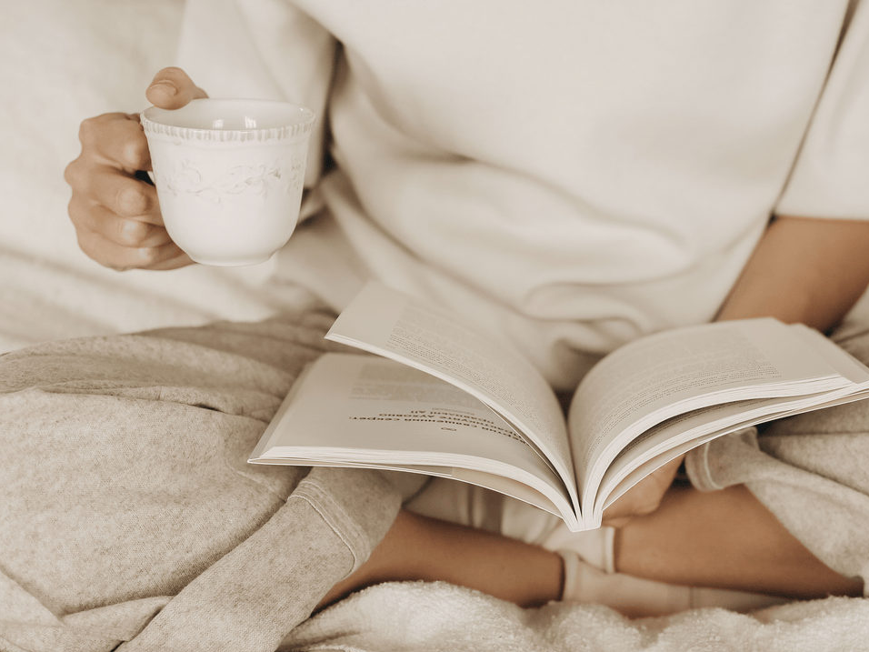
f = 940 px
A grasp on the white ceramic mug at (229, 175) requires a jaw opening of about 73 millimetres.
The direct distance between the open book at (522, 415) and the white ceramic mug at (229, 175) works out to 165 millimetres.
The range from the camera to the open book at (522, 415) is 430 millimetres.
